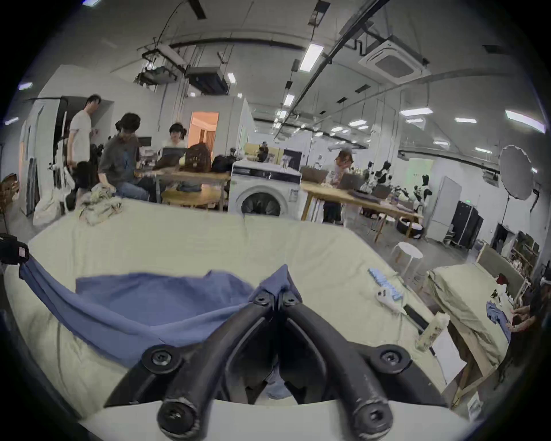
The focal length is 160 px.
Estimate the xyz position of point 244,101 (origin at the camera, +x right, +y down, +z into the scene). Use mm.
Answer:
(-1132, -4385, 4897)

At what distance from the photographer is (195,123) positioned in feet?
16.205

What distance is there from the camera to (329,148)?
23.830 feet

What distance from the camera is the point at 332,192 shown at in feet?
4.729

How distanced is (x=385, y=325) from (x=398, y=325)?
0.059 m

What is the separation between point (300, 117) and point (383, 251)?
753.9cm

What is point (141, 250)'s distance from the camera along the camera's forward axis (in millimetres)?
470

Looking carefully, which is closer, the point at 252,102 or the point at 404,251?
the point at 404,251

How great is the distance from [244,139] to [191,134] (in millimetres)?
2350

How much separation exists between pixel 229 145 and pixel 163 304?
6.045 metres

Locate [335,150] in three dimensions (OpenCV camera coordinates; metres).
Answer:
(3.003, -3.496, 7.328)

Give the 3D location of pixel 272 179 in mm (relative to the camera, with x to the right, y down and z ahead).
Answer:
(-24, -333, 1288)

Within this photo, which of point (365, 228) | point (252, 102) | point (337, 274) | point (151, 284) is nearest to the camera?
point (151, 284)

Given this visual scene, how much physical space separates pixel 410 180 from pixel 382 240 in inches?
107.91

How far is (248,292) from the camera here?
417 mm

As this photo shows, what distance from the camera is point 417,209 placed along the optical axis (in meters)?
2.856

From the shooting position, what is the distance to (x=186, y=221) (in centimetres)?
76.2

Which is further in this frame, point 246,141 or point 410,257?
point 246,141

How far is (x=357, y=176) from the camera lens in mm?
1675

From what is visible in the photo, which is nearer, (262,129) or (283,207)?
(283,207)

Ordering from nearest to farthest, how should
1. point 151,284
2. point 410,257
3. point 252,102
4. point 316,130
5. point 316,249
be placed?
point 151,284 → point 316,249 → point 410,257 → point 252,102 → point 316,130

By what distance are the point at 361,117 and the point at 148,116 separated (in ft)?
27.489

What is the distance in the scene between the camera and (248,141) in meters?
7.226
